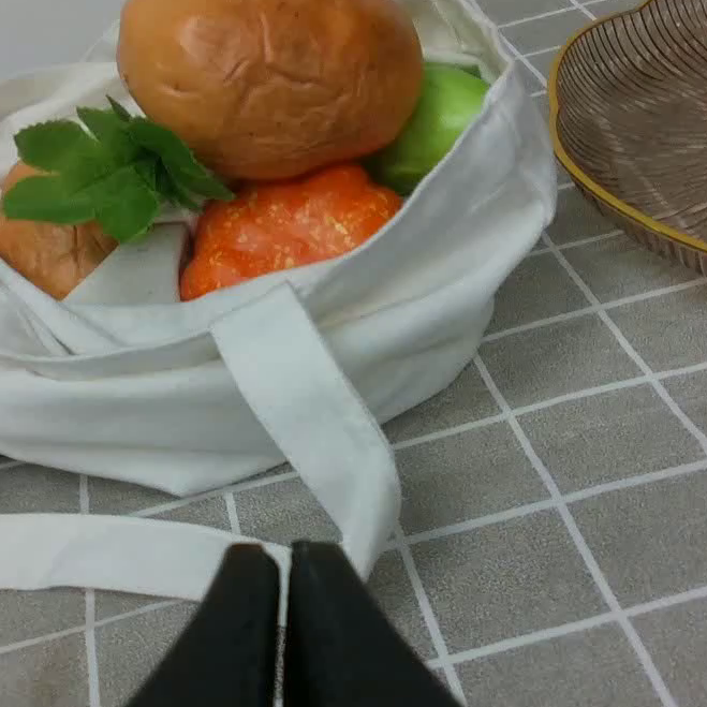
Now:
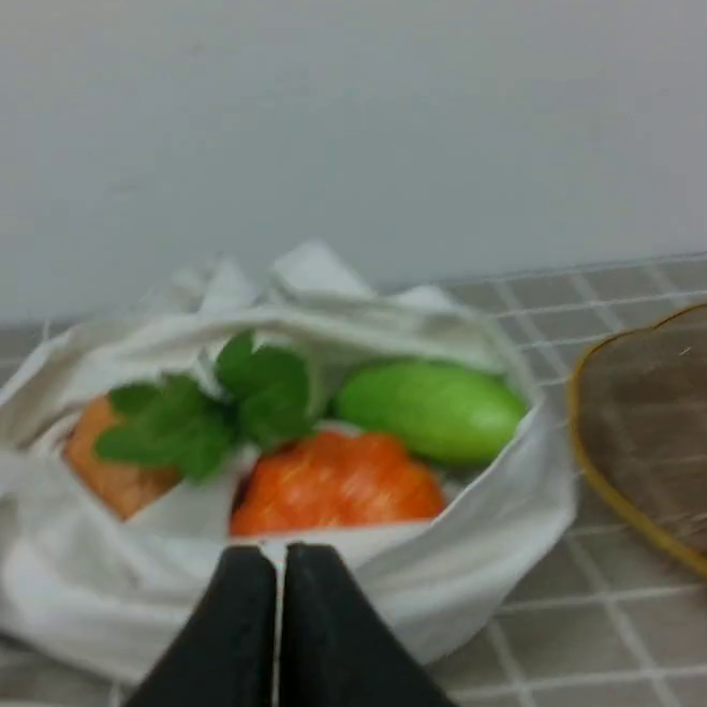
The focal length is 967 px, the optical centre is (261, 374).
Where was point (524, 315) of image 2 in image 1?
[495, 33]
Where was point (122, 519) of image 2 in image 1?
[58, 297]
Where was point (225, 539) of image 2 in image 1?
[173, 304]
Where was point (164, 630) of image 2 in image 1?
[113, 401]
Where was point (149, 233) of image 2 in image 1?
[66, 3]
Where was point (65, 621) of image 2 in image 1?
[7, 410]
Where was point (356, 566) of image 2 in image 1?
[310, 300]
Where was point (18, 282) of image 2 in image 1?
out of view
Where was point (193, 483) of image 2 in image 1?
[132, 245]
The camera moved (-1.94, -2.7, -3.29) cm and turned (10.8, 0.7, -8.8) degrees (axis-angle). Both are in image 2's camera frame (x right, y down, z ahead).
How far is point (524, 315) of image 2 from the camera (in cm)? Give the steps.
Match in image 1: (495, 33)
Lens distortion: small
Corrected for the turn = (495, 33) rotated by (-10.8, -0.7, 8.8) degrees = (506, 264)
Disparity in y = 264 - 315 = -51 px
Pixels from centre = 264 - 374 = -110 px
Depth = (focal length · move down - pixels from centre · move ahead) / disparity = (967 · (-2.7) - (-110) · (-3.29)) / (-51) = (-2610.9 - 361.9) / (-51) = -2972.8 / (-51) = 58.3 cm
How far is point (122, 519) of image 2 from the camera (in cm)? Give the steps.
Match in image 1: (58, 297)
Lens distortion: small
Corrected for the turn = (58, 297) rotated by (-10.8, -0.7, 8.8) degrees = (46, 448)
Disparity in x = 46 - 122 = -76 px
Pixels from centre = 46 - 261 = -215 px
Depth = (focal length · move right - pixels from centre · move ahead) / disparity = (967 · (-1.94) - (-215) · (-3.29)) / (-76) = (-1875.98 - 707.35) / (-76) = -2583.33 / (-76) = 34.0 cm
